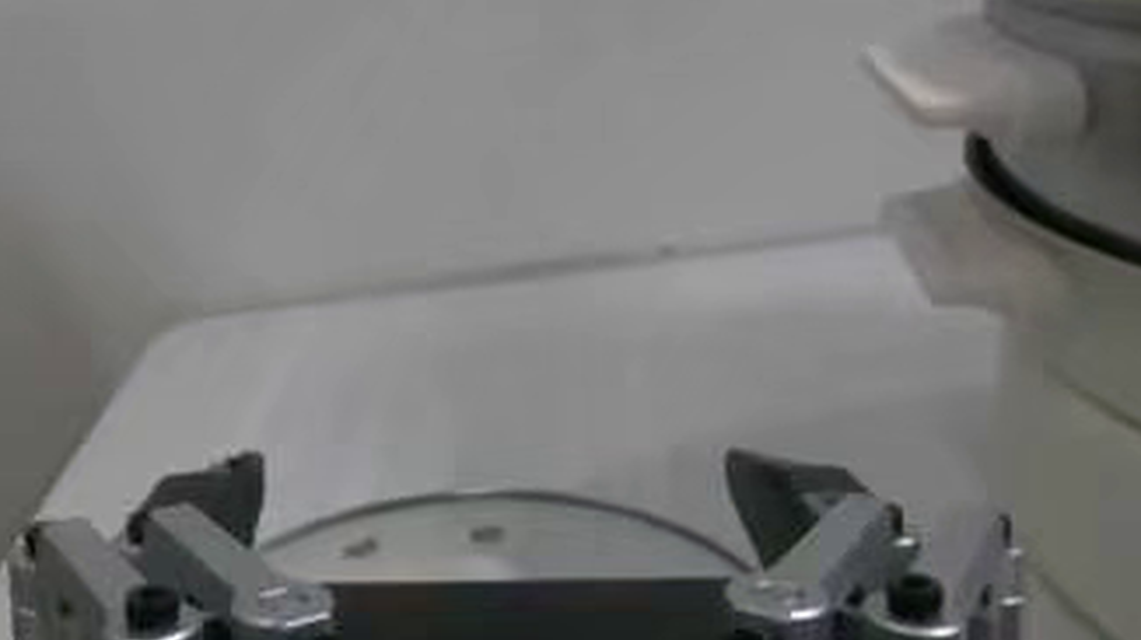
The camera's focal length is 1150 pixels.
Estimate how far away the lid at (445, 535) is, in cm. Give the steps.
True size ≈ 18.4 cm
Opposite edges: (278, 535), (705, 535)
Size in the image = 705 - 278 = 427 px
Depth = focal length · true size / size in the image = 1150 · 18.4 / 427 = 49.6 cm
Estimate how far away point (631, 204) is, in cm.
73.1
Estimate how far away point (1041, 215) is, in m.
0.353
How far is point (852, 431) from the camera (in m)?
0.520
